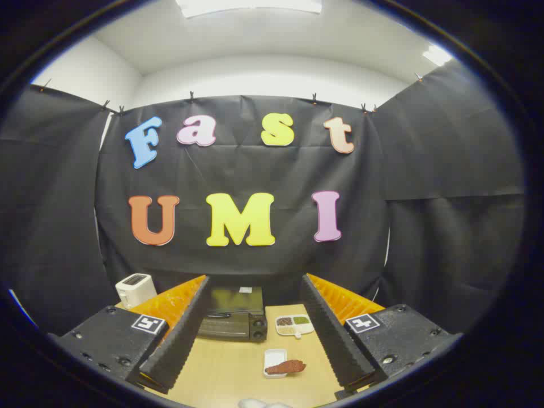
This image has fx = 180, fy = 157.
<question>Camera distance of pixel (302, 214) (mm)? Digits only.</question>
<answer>924</answer>
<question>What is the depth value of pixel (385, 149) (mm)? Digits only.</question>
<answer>917</answer>
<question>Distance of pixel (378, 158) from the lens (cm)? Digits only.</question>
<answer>96.3</answer>
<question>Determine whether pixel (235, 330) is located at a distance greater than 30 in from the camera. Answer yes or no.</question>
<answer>No</answer>
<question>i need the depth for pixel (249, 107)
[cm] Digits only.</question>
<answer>94.3</answer>
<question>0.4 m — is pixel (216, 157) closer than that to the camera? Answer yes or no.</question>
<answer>No</answer>
